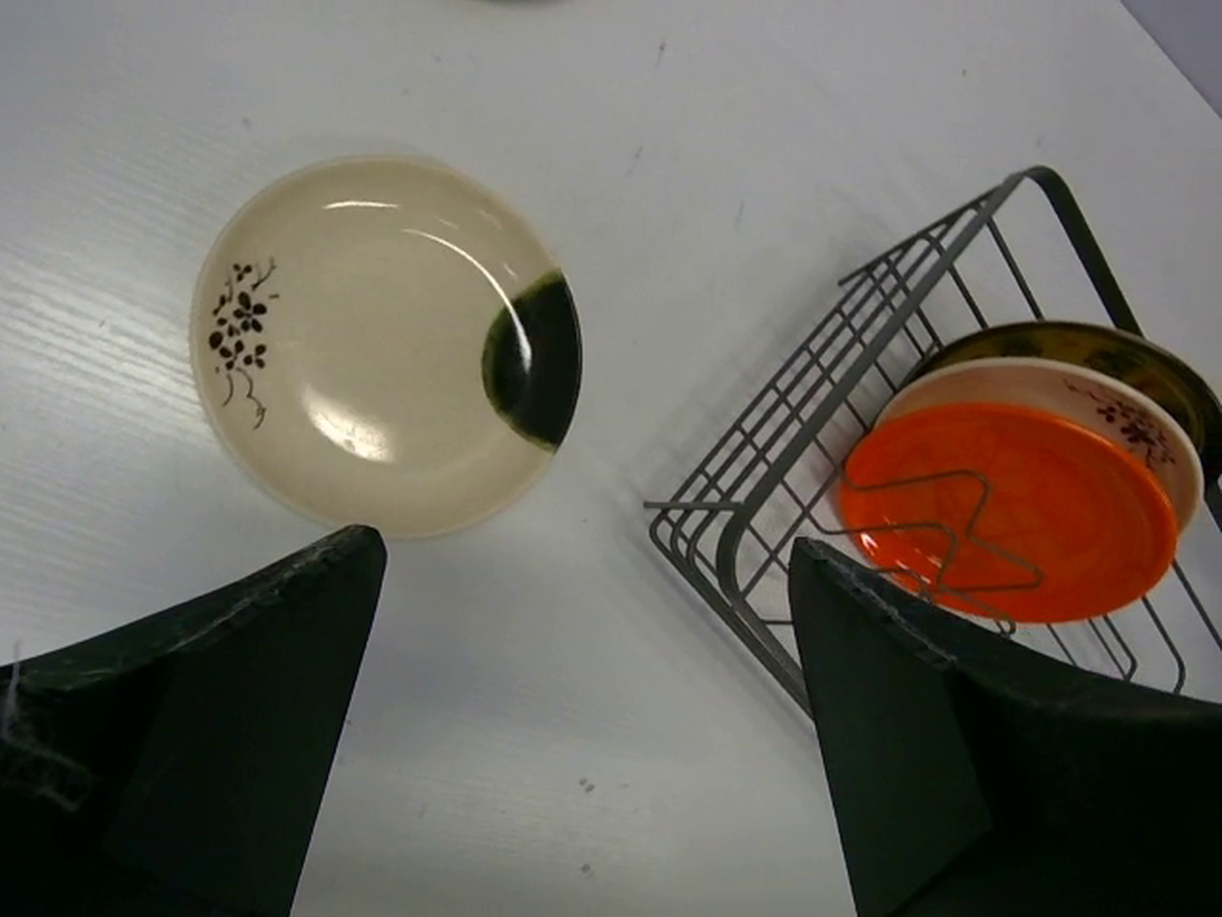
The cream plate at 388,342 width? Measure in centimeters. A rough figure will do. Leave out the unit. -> 15
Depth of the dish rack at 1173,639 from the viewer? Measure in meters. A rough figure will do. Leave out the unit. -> 0.59
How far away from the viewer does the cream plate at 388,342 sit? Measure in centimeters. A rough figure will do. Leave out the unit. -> 31
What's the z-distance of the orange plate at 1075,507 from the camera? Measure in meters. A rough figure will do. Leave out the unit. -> 0.34
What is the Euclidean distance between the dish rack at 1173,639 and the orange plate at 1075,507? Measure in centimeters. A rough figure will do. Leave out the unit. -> 36
